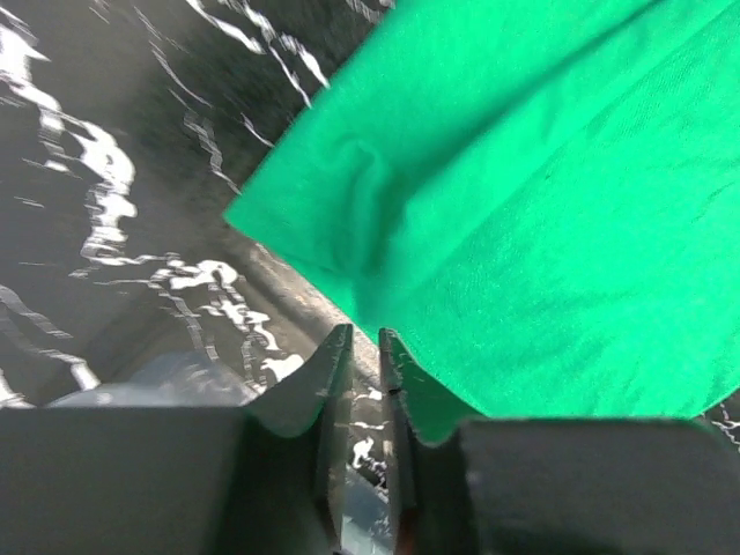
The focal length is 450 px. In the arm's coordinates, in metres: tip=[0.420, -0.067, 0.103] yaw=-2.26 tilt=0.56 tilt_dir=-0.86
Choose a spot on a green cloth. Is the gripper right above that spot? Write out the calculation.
Green cloth: pixel (507, 187)
Where the gripper would land: (349, 265)
Error right in the picture ≈ 0.080 m
Error up in the picture ≈ 0.040 m
Picture right, in the arm's axes = (cos(yaw), sin(yaw)) = (cos(-2.26), sin(-2.26)) = (-0.636, -0.772)
Picture up, in the arm's axes = (-sin(yaw), cos(yaw)) = (0.772, -0.636)
Move = error right × picture right + error up × picture up = 0.080 × (-0.636, -0.772) + 0.040 × (0.772, -0.636) = (-0.020, -0.087) m
Target = tip + move = (0.420, -0.067) + (-0.020, -0.087) = (0.400, -0.154) m
Distance to move = √((-0.020)² + (-0.087)²) = 0.089 m
Lined up (within 0.02 m)? 0.089 ≥ 0.02, so no
